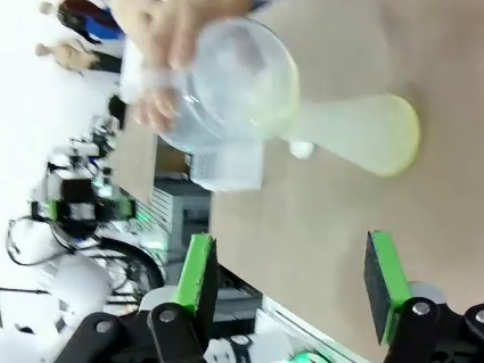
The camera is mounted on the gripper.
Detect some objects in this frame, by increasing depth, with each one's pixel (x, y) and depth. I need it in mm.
small white object: [300, 149]; 696 mm
small white object: [215, 162]; 987 mm
mannequin: [71, 55]; 3629 mm

